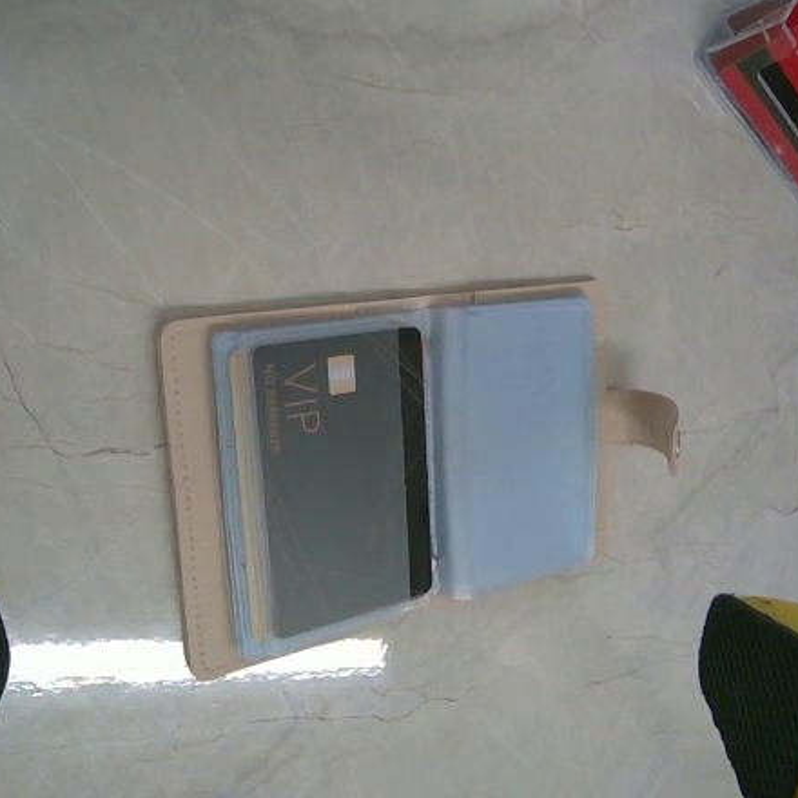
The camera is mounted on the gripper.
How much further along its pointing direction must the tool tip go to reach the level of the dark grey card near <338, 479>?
10.5 centimetres
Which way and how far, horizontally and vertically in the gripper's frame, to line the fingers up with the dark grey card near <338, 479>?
Left 0.3 centimetres / down 4.9 centimetres
